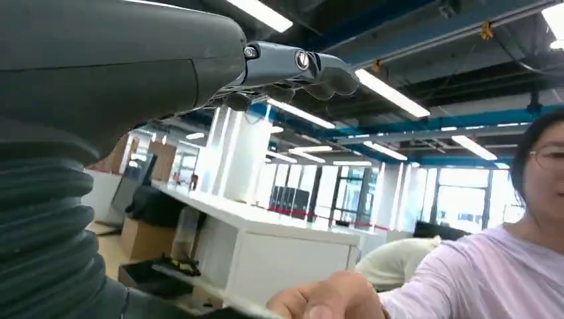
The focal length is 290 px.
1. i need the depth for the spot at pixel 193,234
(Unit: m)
1.004
